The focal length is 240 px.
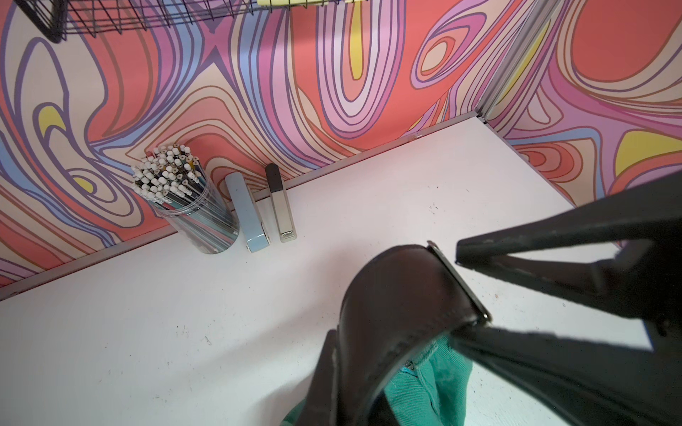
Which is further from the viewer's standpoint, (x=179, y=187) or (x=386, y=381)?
(x=179, y=187)

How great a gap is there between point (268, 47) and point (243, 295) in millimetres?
382

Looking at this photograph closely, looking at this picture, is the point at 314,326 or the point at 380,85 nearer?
the point at 314,326

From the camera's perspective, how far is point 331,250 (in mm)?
473

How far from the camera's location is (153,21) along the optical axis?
11.01 inches

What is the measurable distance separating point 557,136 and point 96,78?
896 mm

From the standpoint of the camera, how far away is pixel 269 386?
360mm

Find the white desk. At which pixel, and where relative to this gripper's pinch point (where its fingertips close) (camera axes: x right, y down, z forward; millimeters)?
(185, 331), offset (-258, 136, 295)

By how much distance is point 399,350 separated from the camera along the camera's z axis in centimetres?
6.4

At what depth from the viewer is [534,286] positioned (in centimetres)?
10.7

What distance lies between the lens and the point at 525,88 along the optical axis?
62.6cm

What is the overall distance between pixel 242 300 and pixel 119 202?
263mm

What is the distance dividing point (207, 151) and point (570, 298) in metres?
0.488

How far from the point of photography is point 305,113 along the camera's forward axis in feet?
1.548

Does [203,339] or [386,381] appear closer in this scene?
[386,381]

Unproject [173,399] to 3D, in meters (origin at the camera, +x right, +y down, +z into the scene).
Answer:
(-0.246, 0.259, 0.347)

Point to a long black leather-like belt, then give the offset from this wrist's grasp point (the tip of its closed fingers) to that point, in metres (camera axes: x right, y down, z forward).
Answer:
[398,295], offset (0.018, -0.024, -0.017)

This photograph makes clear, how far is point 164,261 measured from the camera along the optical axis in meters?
0.443

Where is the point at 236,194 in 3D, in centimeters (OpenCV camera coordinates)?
(-20.1, -2.7, 45.3)
